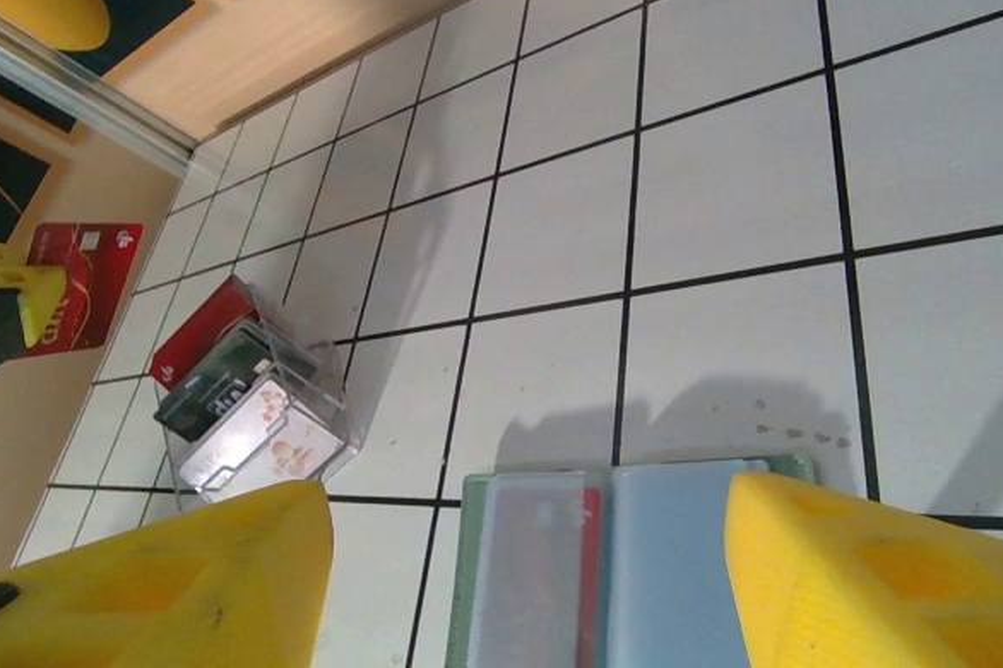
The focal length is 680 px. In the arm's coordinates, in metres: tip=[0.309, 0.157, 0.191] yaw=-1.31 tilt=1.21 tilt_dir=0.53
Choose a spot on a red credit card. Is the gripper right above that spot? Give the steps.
Red credit card: at (230, 304)
Where the gripper would land: (864, 655)
Gap right in the image ≈ -0.289 m
Gap up in the image ≈ 0.208 m
Image right, in the arm's axes = (cos(yaw), sin(yaw)) = (cos(-1.31), sin(-1.31)) = (0.258, -0.966)
Image up, in the arm's axes = (-sin(yaw), cos(yaw)) = (0.966, 0.258)
Move = gap right × image right + gap up × image up = -0.289 × (0.258, -0.966) + 0.208 × (0.966, 0.258) = (0.126, 0.333) m
Goal = tip + move = (0.309, 0.157) + (0.126, 0.333) = (0.435, 0.490) m
Length of the move = √(0.126² + 0.333²) = 0.356 m
Lined up (within 0.02 m)? 0.356 ≥ 0.02, so no
